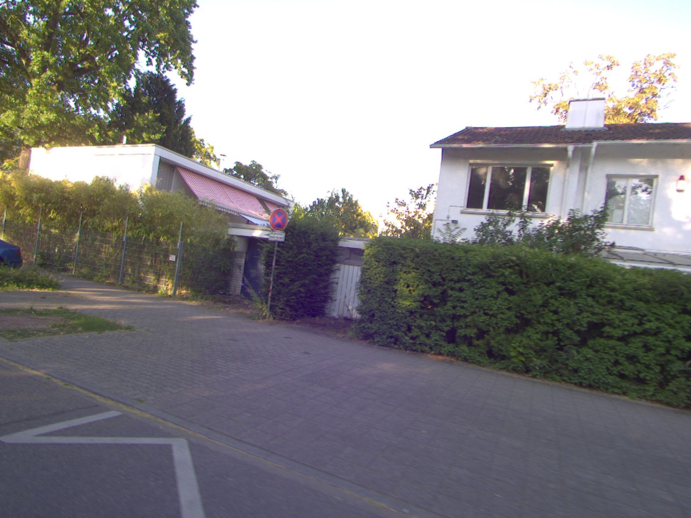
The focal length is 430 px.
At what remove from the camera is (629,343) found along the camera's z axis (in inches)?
317

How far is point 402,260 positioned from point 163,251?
834cm

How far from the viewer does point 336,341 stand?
377 inches

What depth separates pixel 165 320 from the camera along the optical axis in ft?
30.5

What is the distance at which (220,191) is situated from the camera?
23.7 m

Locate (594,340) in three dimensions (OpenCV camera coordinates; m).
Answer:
(4.77, 1.51, 8.25)

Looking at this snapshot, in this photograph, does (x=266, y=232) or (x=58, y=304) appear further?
(x=266, y=232)

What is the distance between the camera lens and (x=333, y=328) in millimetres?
11144

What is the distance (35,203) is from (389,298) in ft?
47.4

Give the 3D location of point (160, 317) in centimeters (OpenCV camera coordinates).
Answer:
(-426, 129, 964)

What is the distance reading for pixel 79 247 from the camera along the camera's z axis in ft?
50.3

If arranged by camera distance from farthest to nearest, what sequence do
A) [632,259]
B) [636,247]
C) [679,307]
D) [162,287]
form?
[162,287] > [636,247] > [632,259] > [679,307]

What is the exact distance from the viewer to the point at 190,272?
13718mm

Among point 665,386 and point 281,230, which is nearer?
point 665,386

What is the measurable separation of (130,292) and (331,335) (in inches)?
282

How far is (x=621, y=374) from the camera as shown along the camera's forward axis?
322 inches

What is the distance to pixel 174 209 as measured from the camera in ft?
45.0

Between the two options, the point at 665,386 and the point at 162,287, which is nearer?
the point at 665,386

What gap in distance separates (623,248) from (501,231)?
3.15 meters

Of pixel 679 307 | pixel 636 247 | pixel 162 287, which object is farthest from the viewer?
pixel 162 287

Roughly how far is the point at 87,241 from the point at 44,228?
2.28m

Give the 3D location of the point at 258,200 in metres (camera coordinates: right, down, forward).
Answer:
(-5.77, -3.68, 28.04)

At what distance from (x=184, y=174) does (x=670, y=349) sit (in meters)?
20.7
